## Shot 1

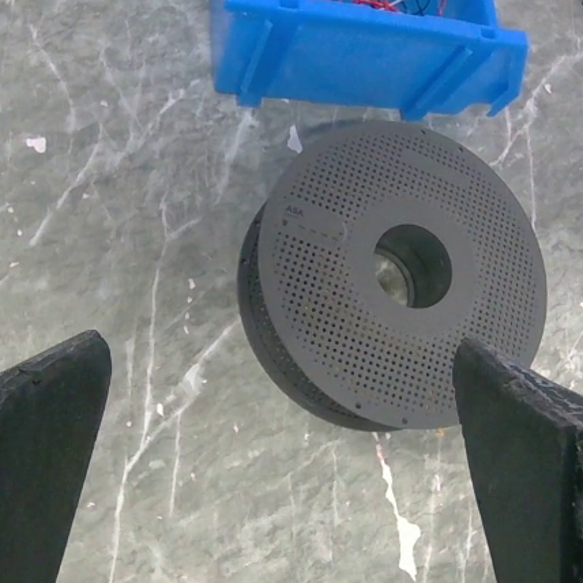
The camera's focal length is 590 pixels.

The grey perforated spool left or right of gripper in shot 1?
Right.
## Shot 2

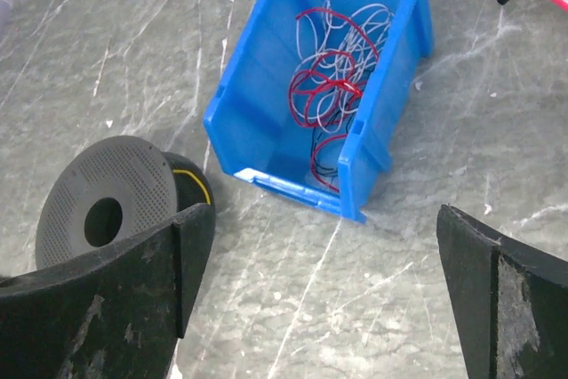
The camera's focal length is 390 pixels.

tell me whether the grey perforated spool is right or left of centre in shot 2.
Left.
